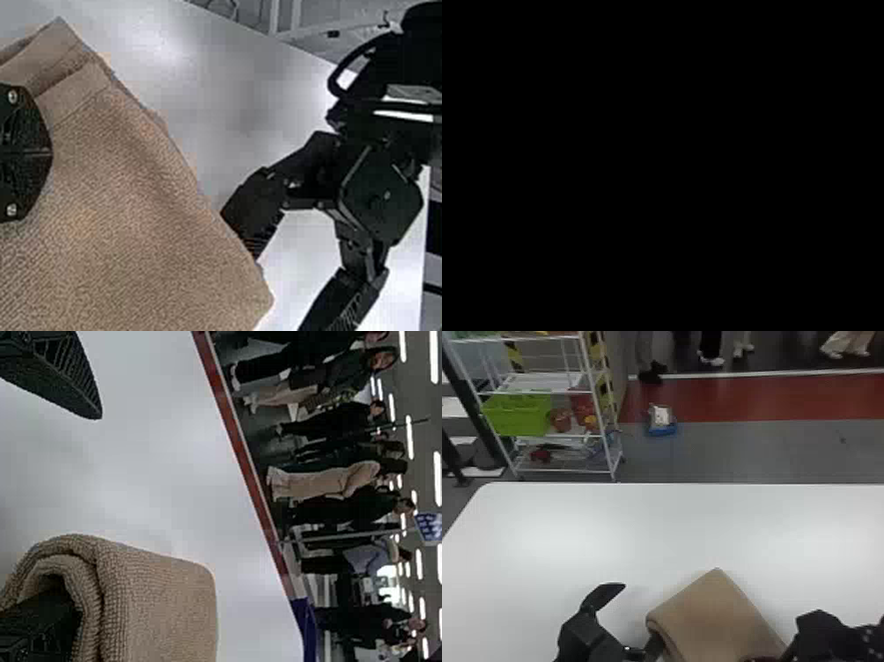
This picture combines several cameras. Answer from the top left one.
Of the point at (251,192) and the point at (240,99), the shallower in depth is the point at (251,192).
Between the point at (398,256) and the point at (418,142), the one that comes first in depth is the point at (418,142).
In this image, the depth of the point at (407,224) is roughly 12 inches.
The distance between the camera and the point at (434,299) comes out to 140 inches.
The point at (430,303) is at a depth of 138 inches.
